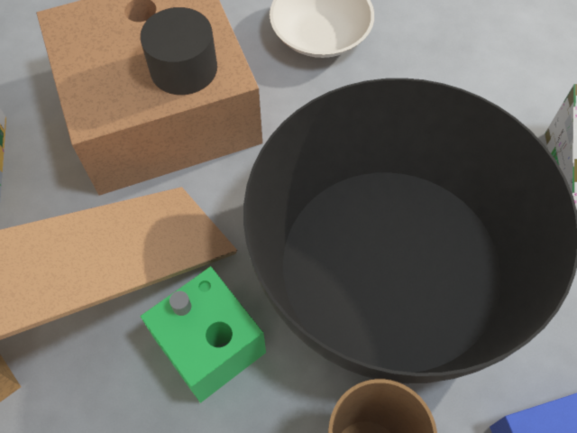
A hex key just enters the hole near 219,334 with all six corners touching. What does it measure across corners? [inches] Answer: ~0.7 inches
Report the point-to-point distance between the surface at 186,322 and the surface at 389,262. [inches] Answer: ~6.8 inches
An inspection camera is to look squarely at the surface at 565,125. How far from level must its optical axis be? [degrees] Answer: ~0°
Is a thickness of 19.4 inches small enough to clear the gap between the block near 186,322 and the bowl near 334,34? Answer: no
